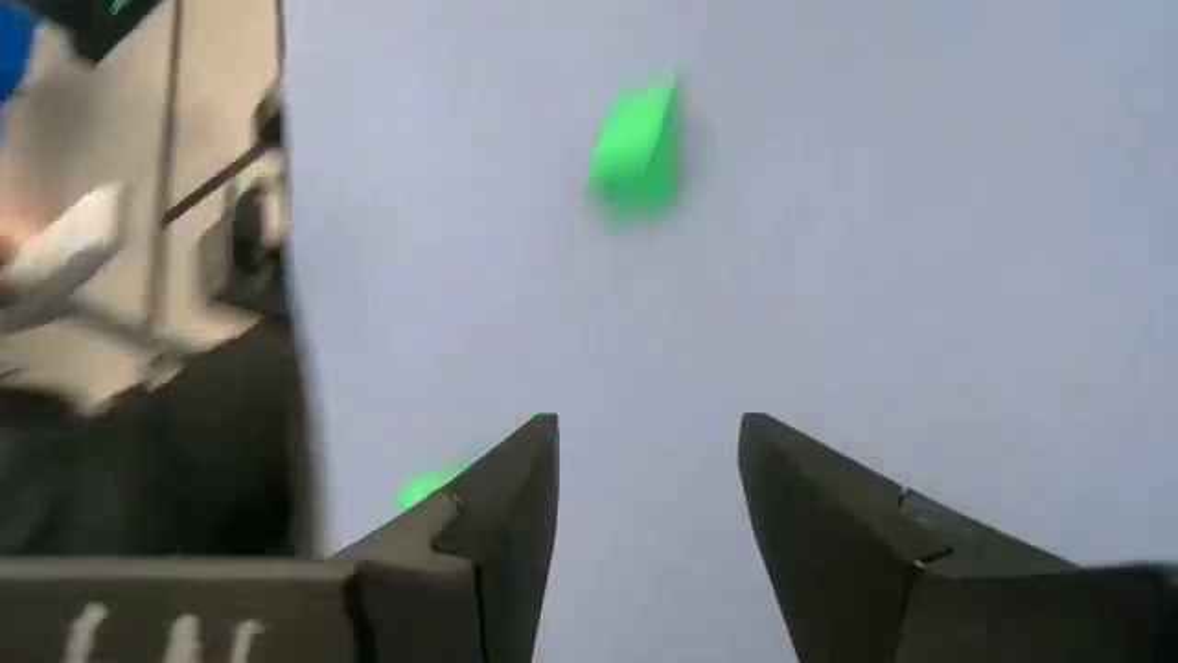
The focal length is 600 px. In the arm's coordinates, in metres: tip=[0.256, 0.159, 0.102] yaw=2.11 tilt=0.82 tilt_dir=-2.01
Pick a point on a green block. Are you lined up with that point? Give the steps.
Green block: pixel (639, 144)
Where the gripper would land if it went straight down: (790, 469)
Error right in the picture ≈ -0.046 m
Error up in the picture ≈ 0.132 m
Picture right, in the arm's axes = (cos(yaw), sin(yaw)) = (cos(2.11), sin(2.11)) = (-0.513, 0.858)
Picture up, in the arm's axes = (-sin(yaw), cos(yaw)) = (-0.858, -0.513)
Move = error right × picture right + error up × picture up = -0.046 × (-0.513, 0.858) + 0.132 × (-0.858, -0.513) = (-0.090, -0.107) m
New position = tip + move = (0.256, 0.159) + (-0.090, -0.107) = (0.166, 0.052) m
Distance to move = √((-0.090)² + (-0.107)²) = 0.140 m
Lined up (within 0.02 m)? 0.140 ≥ 0.02, so no
